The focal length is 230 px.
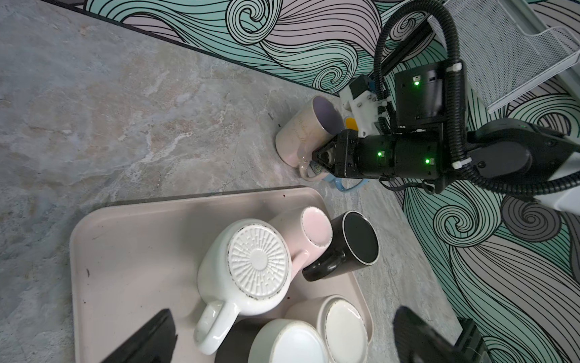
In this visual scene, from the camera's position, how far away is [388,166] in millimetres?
309

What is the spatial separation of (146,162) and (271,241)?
202 millimetres

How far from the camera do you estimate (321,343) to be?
0.715ft

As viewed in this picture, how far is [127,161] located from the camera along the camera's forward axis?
0.952ft

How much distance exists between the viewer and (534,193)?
0.238 metres

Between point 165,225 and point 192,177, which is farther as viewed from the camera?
point 192,177

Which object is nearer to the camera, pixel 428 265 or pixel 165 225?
pixel 165 225

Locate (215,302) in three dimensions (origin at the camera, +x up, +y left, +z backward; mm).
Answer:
(-110, 73, -216)

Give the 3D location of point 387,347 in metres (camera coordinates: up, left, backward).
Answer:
(-0.279, -0.174, -0.404)

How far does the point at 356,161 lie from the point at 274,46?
402 mm

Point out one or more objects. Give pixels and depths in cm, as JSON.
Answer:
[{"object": "cream mug", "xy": [300, 130], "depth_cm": 40.9}]

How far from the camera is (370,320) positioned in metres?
0.393

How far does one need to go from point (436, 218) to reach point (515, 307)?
0.829 ft

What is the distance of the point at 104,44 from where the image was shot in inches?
13.71

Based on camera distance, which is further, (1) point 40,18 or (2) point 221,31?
(2) point 221,31

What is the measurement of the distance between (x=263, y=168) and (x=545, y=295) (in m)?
0.705

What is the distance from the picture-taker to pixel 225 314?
0.200 m

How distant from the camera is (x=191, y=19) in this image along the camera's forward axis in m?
0.457
